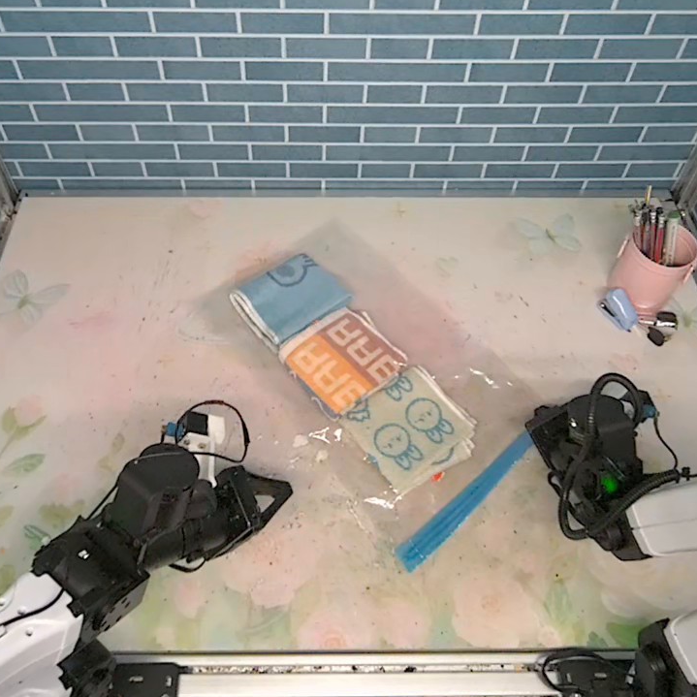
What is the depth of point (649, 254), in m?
1.010
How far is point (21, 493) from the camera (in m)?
0.903
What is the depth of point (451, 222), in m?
1.217
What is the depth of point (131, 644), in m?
0.790
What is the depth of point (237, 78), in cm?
109.3
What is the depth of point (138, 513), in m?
0.620
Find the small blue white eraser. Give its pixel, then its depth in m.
(617, 304), 1.051 m
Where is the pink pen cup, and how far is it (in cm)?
(652, 266), 101.1 cm
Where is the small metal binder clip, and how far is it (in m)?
(664, 319), 1.061 m
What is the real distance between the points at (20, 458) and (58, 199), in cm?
50.7
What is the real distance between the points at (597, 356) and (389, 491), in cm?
38.2
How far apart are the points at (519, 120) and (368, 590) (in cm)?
73.9
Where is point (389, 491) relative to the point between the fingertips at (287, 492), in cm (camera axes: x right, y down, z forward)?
12.2, 2.1, 7.0
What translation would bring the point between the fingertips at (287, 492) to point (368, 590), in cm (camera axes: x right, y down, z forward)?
9.4, 12.0, 2.0
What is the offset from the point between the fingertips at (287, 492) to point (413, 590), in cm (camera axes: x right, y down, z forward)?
14.5, 12.0, 1.9
